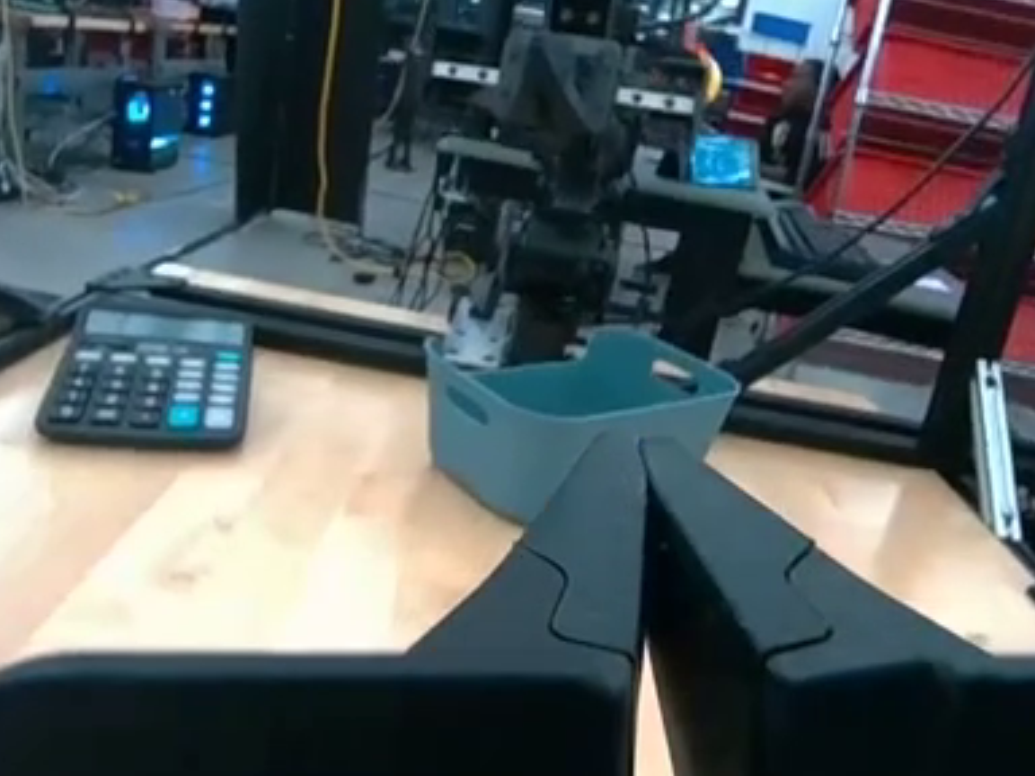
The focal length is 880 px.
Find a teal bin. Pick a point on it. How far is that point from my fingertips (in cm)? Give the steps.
Where the fingertips would meet: at (654, 470), depth: about 11.0 cm
Teal bin: at (521, 416), depth: about 51.8 cm
Ahead = object depth - fingertip depth = 51.8 - 11.0 = 40.8 cm
Right of the fingertips: about -4.1 cm
Down from the fingertips: about 3.9 cm
Total distance = sqrt(ahead^2 + right^2 + down^2) = sqrt(40.8^2 + (-4.1)^2 + 3.9^2) = 41.2 cm
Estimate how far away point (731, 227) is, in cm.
114.9
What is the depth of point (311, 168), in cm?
360.0
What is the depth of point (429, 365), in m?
0.57
